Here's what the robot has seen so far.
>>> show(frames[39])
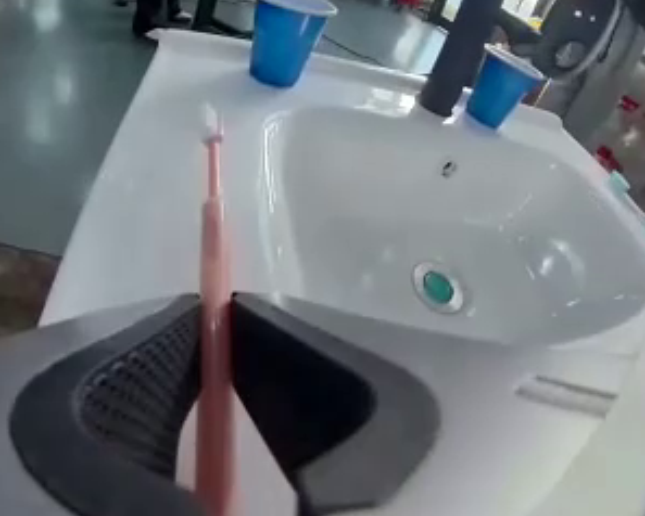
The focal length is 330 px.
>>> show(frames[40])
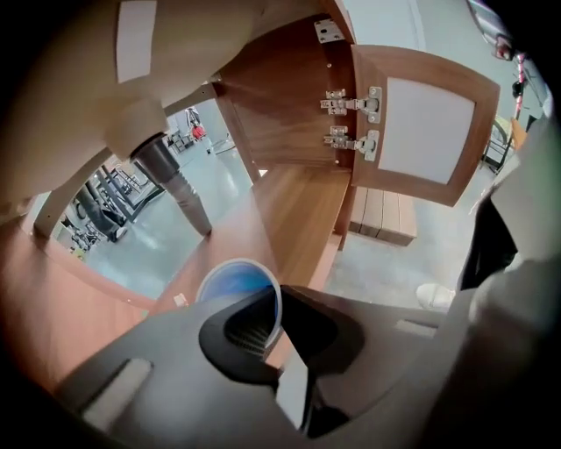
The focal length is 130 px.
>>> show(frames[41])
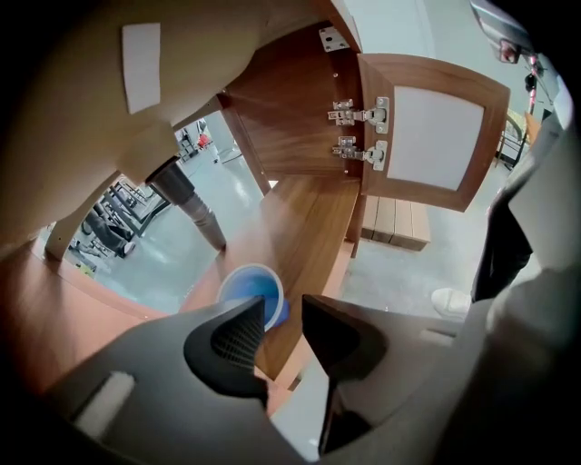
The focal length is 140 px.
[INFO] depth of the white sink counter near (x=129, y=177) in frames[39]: 6 inches
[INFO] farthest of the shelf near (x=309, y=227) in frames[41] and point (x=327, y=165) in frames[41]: point (x=327, y=165) in frames[41]
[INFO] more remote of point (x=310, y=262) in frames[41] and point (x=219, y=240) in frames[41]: point (x=219, y=240) in frames[41]
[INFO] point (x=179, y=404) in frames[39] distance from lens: 4 inches
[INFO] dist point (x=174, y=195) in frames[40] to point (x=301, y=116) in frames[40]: 11 inches
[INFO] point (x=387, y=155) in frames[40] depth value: 8 inches
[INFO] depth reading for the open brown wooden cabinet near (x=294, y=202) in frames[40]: 10 inches
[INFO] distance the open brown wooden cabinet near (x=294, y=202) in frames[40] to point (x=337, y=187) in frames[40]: 4 inches
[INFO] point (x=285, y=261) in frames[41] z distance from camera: 9 inches
